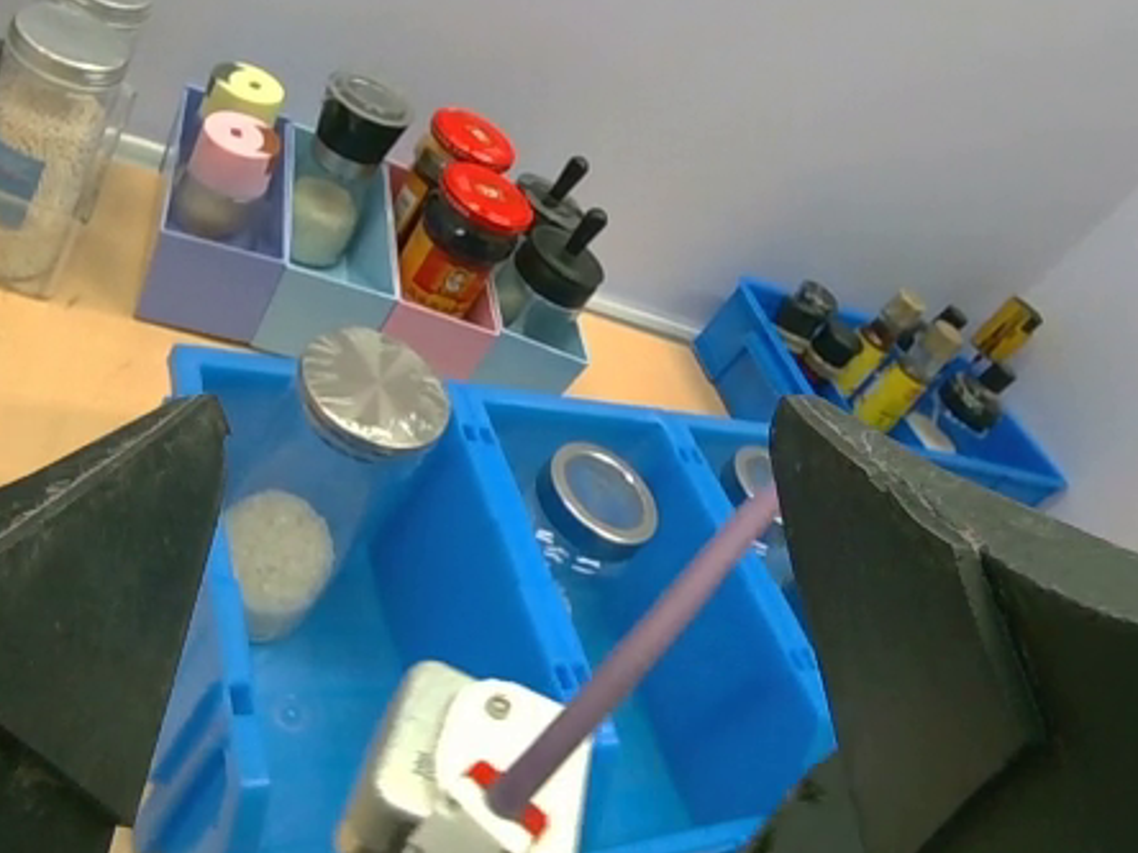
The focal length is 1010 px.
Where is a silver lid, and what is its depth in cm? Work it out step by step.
Position in the image: (372, 395)
Opposite edges: (314, 338), (425, 449)
Apparent size = √((425 - 314)² + (449 - 338)²) = 157 px
Real size ≈ 6.6 cm
Depth = focal length × real size / apparent size = 1010 × 6.6 / 157 = 42.5 cm
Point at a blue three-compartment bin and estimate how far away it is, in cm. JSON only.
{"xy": [419, 600], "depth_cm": 50.8}
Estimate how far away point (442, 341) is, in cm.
64.9
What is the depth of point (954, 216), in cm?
93.9
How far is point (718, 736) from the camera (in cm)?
52.7
